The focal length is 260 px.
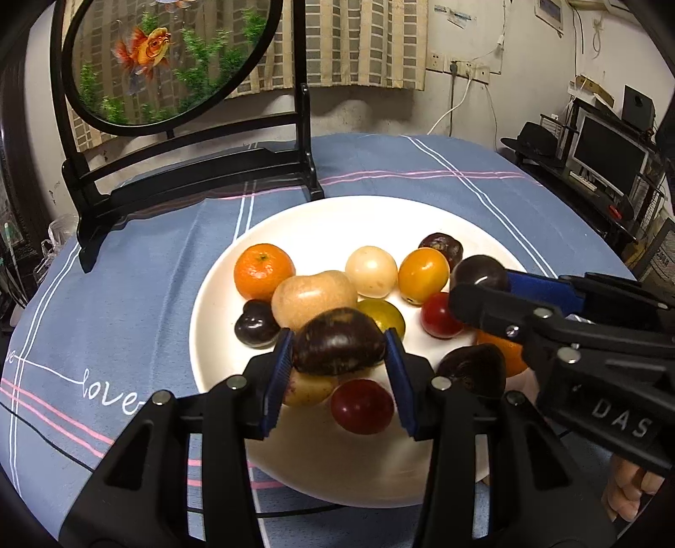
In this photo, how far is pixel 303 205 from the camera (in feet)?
0.802

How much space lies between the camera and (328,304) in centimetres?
12.6

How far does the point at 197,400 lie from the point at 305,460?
6.7cm

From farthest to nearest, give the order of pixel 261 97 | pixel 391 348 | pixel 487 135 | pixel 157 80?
pixel 487 135 > pixel 261 97 > pixel 157 80 > pixel 391 348

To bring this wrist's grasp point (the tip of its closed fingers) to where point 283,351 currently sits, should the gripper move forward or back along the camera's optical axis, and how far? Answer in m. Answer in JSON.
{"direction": "back", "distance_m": 0.033}

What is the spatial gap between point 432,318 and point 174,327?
0.197 meters

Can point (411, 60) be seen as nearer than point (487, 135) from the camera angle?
Yes

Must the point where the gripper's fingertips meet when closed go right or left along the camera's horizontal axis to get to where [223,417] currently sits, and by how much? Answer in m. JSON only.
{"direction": "left", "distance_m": 0.032}

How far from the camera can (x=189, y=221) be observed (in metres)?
0.287

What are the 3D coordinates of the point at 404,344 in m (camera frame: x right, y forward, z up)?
(0.046, 0.169, -0.053)

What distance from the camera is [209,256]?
242mm

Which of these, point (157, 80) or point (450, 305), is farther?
point (157, 80)

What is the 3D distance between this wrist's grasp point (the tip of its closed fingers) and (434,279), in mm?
84

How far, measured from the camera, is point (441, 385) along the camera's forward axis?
0.074 m

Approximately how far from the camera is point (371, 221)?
0.819ft

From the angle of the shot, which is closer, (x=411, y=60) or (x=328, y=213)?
(x=328, y=213)

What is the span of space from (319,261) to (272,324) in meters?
0.084

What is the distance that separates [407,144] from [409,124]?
0.617 meters

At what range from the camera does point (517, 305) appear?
0.081m

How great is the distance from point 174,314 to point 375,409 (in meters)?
0.177

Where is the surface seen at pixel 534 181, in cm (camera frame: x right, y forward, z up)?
(38.8, 37.9, 16.8)

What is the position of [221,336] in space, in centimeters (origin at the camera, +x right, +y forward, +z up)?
(-7.7, 15.7, -4.6)

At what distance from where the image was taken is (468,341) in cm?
16.6

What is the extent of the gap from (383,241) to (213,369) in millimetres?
181

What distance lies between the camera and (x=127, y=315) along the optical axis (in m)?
0.181

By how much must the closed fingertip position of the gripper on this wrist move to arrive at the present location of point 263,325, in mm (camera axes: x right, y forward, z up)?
(-46, 24, -2)

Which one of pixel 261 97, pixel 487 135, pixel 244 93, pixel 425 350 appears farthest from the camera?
pixel 487 135
